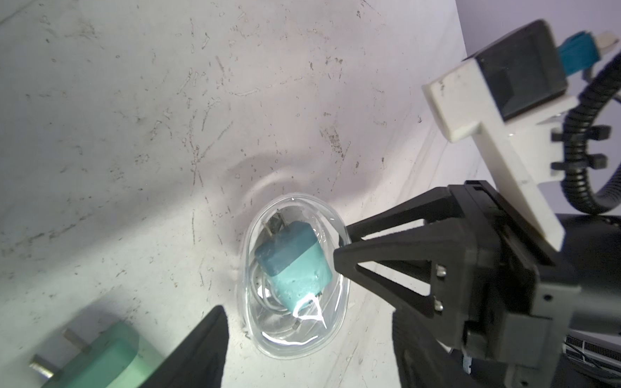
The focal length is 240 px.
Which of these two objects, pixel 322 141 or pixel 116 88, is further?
pixel 322 141

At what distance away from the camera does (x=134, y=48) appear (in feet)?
0.473

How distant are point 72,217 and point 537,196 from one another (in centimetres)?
23.3

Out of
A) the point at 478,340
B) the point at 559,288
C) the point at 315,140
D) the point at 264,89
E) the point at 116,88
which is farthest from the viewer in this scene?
the point at 315,140

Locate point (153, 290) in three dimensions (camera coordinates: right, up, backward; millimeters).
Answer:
(-97, -55, -150)

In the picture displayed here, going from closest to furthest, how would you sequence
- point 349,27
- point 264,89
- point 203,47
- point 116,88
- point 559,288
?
point 559,288 < point 116,88 < point 203,47 < point 264,89 < point 349,27

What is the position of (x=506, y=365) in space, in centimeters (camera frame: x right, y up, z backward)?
(8.9, -7.2, -10.8)

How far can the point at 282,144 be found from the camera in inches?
7.90

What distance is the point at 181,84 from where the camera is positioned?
15.8 cm

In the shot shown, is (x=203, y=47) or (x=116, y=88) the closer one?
(x=116, y=88)

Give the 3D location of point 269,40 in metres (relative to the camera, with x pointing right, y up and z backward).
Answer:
(-0.034, 0.120, -0.194)

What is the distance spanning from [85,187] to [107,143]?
0.083 ft

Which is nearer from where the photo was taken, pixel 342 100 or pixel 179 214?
pixel 179 214

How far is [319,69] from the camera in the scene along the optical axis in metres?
0.223

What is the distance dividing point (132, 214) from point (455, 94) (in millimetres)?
182

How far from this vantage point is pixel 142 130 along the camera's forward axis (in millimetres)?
147

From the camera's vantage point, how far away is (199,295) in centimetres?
16.4

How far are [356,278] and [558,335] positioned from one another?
93 millimetres

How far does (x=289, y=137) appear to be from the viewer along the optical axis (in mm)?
204

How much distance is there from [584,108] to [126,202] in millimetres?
242

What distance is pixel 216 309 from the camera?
8.9 cm

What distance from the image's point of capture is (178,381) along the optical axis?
0.203 feet

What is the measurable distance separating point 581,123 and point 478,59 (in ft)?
0.203
